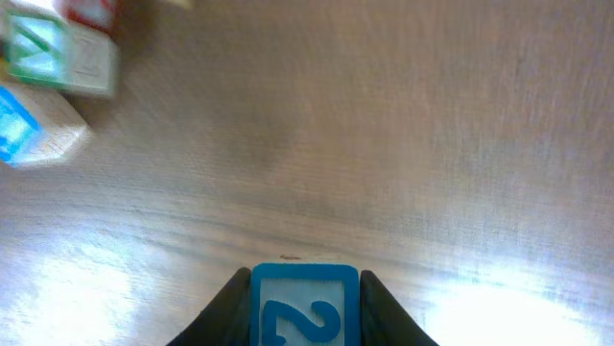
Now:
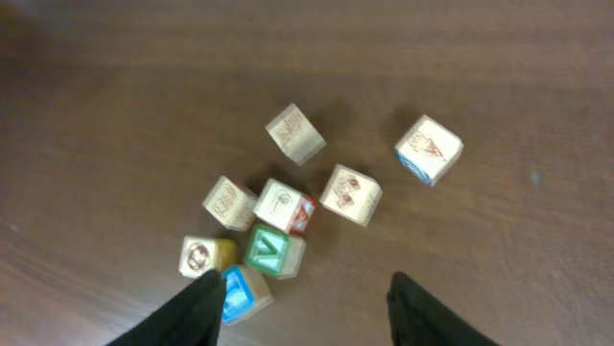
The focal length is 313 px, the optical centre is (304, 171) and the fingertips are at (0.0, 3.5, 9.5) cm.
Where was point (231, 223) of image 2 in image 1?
out of view
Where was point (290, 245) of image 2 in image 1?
[73, 38]
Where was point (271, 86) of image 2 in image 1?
out of view
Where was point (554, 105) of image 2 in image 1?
out of view
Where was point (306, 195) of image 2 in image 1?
out of view
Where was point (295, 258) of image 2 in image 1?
[101, 65]
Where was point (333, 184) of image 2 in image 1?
out of view
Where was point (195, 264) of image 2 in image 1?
out of view
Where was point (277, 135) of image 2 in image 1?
out of view
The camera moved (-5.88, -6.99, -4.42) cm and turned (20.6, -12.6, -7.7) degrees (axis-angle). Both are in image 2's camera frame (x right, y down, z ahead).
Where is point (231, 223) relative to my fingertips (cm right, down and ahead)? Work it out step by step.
Same point in image 1: out of view, so can't triangulate
Depth by eye ≈ 24.7 cm
Right of the camera = (x − centre x) × depth ÷ focal length = (231 − 304) × 24.7 ÷ 313 = -5.8 cm
Down from the camera = (y − centre y) × depth ÷ focal length = (223 − 171) × 24.7 ÷ 313 = 4.1 cm
Offset = (right, down, depth) − fingertips = (-5.8, 4.1, 24.7) − (0.0, 3.5, 9.5) = (-5.8, 0.6, 15.2) cm
Would closing now pinch that exact spot? no
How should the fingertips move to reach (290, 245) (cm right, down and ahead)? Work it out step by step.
Same point in image 1: (73, 38)
Lens distortion: small
With the camera's turn undone = (73, 38) rotated by (-20.6, 12.6, 7.7) degrees = (189, 146)
Disparity in x = 189 − 290 = -101 px
Pixels from centre = 189 − 304 = -115 px
Depth = (focal length × move right − pixels from centre × move ahead) ÷ disparity = (313 × (-5.88) − (-115) × (-4.42)) ÷ (-101) = (-1840.44 − 508.3) ÷ (-101) = -2348.74 ÷ (-101) = 23.3 cm
Right of the camera = (x − centre x) × depth ÷ focal length = (290 − 304) × 23.3 ÷ 313 = -1.0 cm
Down from the camera = (y − centre y) × depth ÷ focal length = (245 − 171) × 23.3 ÷ 313 = 5.5 cm
Offset = (right, down, depth) − fingertips = (-1.0, 5.5, 23.3) − (0.0, 3.5, 9.5) = (-1.0, 2.0, 13.8) cm
Would closing now pinch that exact spot? no
